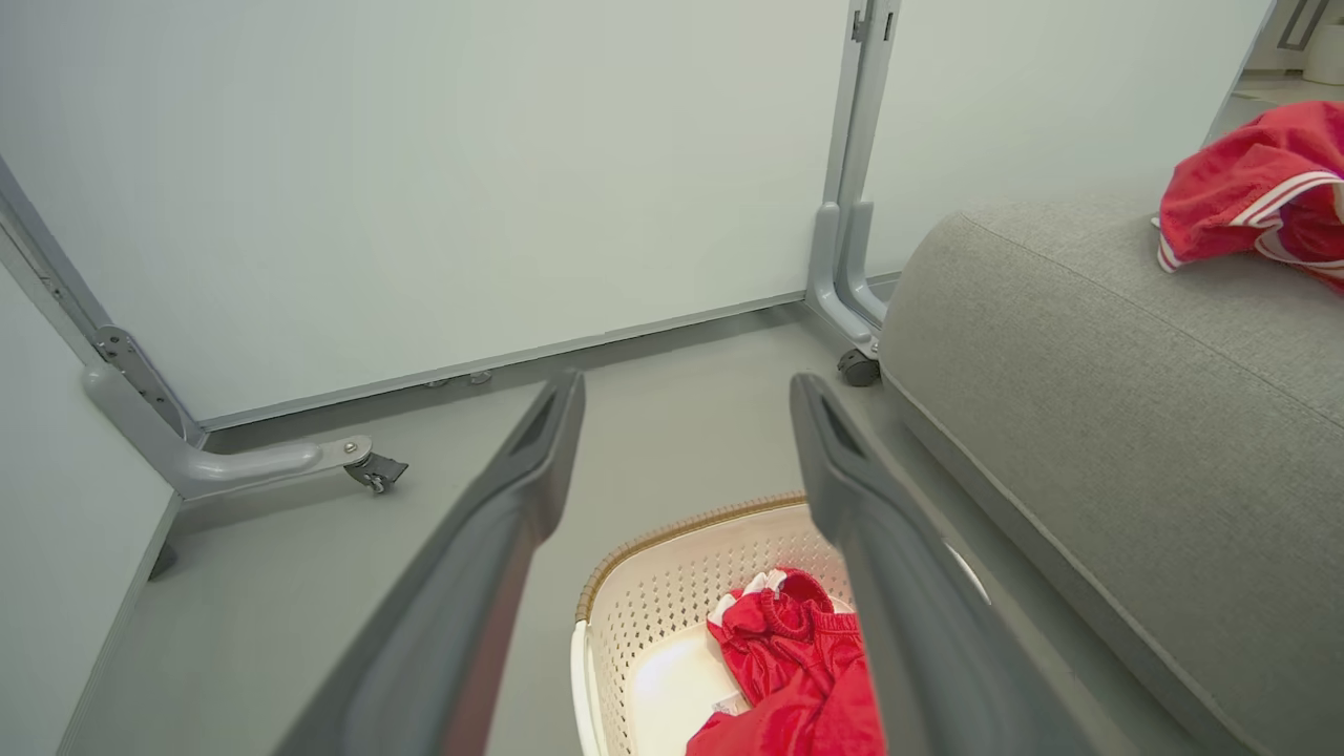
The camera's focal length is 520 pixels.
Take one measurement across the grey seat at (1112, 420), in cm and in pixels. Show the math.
Physical size ≈ 41.2 cm
Edges: (1112, 203), (1112, 648)
Size in pixels = 648 - 203 = 445 px
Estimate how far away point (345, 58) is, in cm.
51.3
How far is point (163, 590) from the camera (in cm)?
56.3
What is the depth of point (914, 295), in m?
0.599
